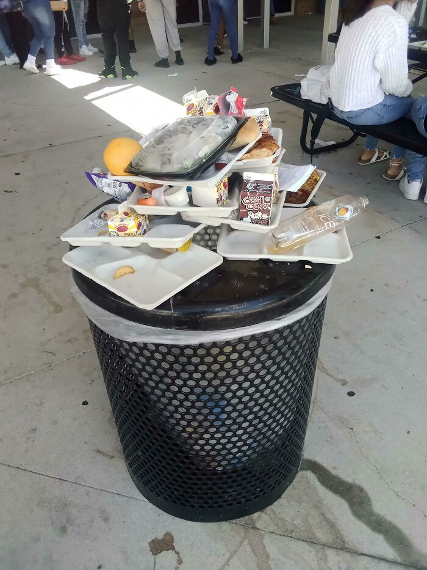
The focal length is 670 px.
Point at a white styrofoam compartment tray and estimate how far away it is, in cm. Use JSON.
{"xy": [146, 268], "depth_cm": 131.1}
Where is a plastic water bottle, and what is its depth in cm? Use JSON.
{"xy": [316, 222], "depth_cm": 135.8}
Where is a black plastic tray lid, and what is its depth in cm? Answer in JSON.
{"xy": [186, 146], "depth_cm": 132.9}
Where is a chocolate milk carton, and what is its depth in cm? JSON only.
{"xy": [257, 198], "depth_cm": 132.9}
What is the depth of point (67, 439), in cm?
181.5
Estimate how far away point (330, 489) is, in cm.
165.4
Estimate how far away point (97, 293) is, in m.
1.296
